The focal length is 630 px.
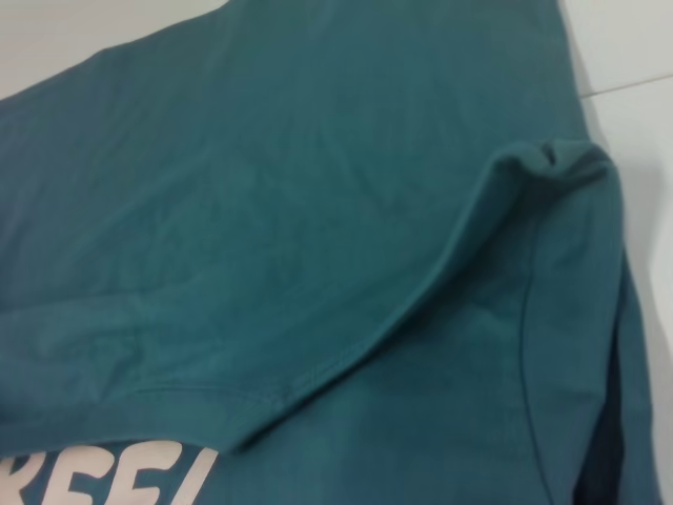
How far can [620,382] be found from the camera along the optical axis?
22.9cm

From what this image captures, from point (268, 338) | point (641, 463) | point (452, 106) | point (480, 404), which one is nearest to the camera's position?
point (641, 463)

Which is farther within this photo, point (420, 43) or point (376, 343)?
point (420, 43)

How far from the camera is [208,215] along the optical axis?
1.242ft

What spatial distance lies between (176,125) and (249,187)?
0.11m

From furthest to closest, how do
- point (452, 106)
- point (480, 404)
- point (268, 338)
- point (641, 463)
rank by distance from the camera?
point (452, 106) → point (268, 338) → point (480, 404) → point (641, 463)

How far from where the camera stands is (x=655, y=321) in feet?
0.79

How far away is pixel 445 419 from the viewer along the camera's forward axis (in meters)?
0.24

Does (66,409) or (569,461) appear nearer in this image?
(569,461)

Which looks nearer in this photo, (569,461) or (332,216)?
(569,461)

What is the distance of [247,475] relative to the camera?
26.7 cm

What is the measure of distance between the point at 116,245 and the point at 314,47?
18.4 centimetres

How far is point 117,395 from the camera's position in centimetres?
32.4

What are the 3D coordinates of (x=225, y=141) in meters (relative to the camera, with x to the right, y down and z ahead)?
(-0.076, -0.074, 0.414)

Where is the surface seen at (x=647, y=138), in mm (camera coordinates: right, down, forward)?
(136, -52, 288)

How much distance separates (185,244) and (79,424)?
0.11 m

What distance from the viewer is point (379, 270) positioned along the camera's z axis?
30.0cm

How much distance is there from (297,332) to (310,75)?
193 mm

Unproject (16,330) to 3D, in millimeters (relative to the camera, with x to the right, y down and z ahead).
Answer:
(-197, 46, 389)

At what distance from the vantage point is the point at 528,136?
1.020 feet

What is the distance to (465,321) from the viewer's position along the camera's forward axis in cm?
26.4

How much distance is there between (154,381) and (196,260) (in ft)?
0.24

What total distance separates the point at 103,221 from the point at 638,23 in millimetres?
334
